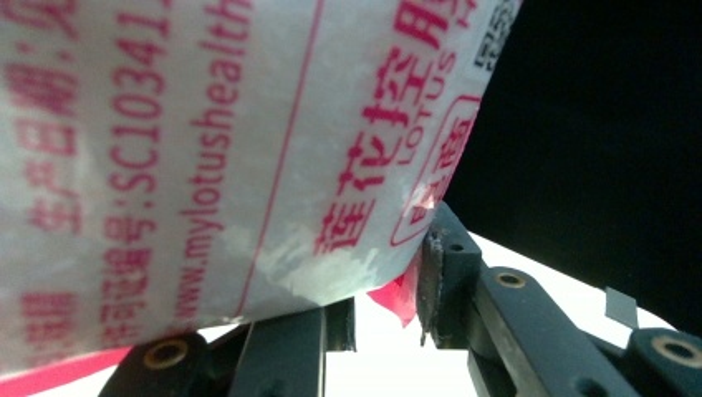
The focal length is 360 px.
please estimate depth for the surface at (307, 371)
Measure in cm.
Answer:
5.3 cm
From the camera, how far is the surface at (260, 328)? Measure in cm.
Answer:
6.1 cm
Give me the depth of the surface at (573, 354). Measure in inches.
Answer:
2.1 in
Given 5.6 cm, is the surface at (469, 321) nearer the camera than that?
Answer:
No
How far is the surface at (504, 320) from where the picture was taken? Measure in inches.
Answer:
2.5 in
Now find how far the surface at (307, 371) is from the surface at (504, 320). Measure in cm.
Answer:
3.5 cm
